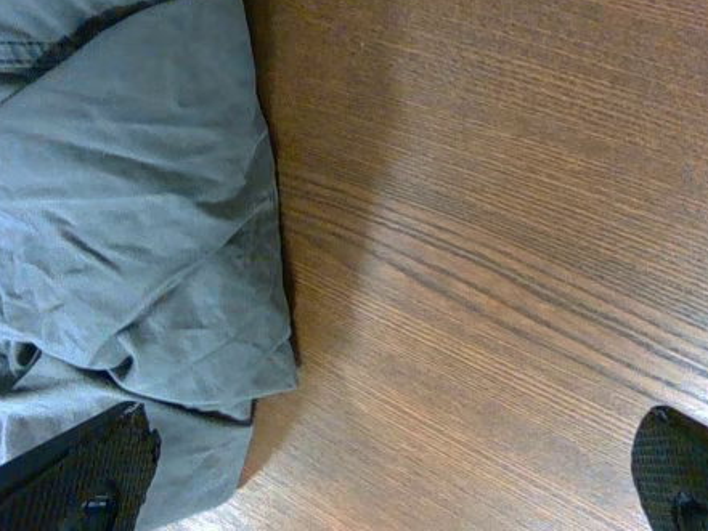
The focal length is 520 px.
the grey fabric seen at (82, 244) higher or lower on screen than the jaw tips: higher
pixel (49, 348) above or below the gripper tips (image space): above
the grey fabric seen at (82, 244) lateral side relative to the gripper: left
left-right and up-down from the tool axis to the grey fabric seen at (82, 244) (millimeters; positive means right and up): -135, -23
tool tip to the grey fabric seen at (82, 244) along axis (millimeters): 130
